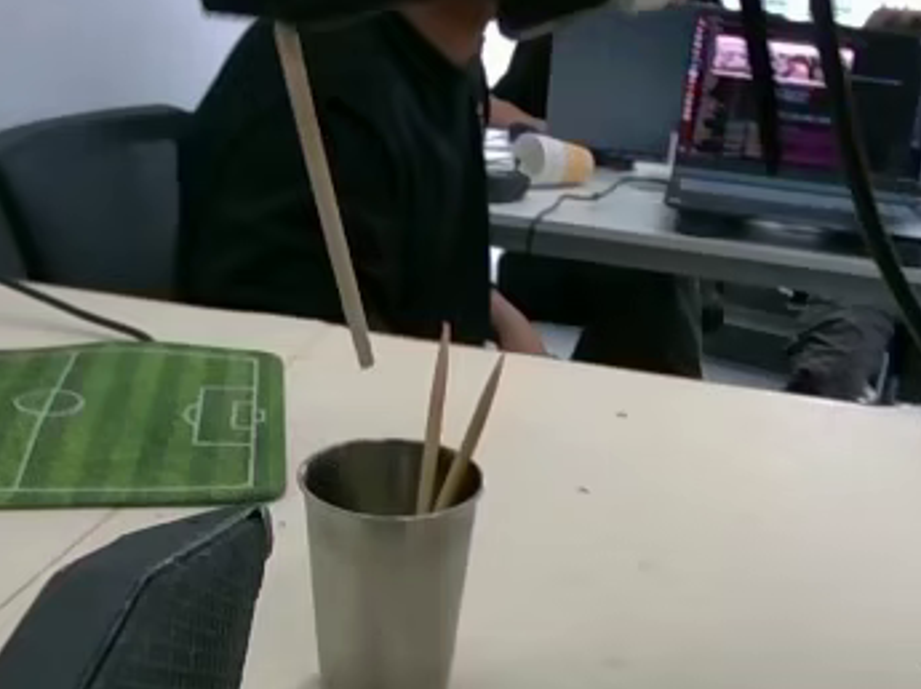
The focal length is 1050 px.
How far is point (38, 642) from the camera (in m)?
0.070
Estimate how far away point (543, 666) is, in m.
0.406
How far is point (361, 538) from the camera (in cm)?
33.7
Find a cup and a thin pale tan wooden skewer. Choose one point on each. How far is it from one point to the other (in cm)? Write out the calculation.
Cup: at (388, 567), depth ≈ 34.1 cm
Thin pale tan wooden skewer: at (441, 500), depth ≈ 36.7 cm
Gap across the image ≈ 2.6 cm
Depth gap = 36.7 - 34.1 = 2.6 cm
Straight-line distance = sqrt(gap across the image^2 + depth gap^2) = sqrt(2.6^2 + 2.6^2) = 3.7 cm
